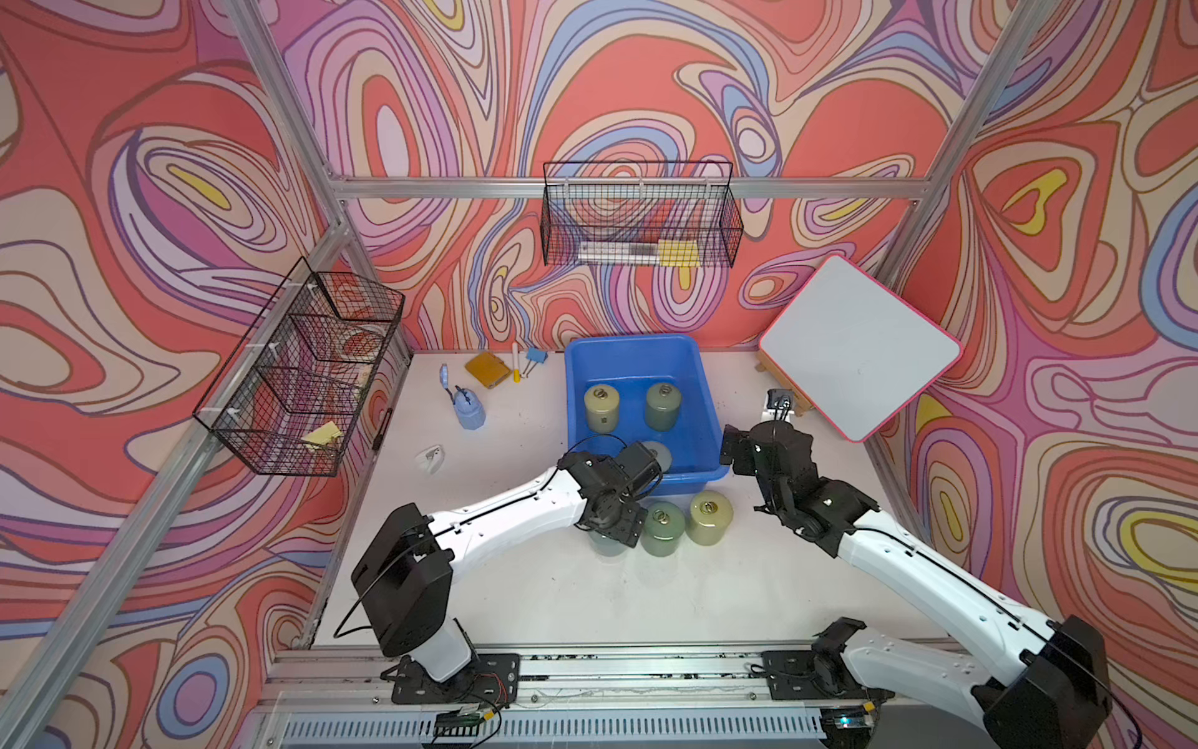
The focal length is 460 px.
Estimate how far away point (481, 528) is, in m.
0.47
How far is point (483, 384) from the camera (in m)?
1.15
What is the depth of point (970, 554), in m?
0.84
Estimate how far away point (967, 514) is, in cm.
84.2
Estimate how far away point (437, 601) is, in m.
0.43
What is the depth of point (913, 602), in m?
0.49
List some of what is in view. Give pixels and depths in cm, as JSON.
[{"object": "yellow-green tea canister", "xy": [711, 511], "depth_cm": 83.6}, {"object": "blue binder clip", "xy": [535, 356], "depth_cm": 120.7}, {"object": "yellow sticky note pad", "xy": [490, 371], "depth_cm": 117.3}, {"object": "white board pink frame", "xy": [857, 353], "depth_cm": 114.3}]
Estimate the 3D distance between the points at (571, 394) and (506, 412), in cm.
21.0
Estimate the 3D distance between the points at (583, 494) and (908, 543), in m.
0.36
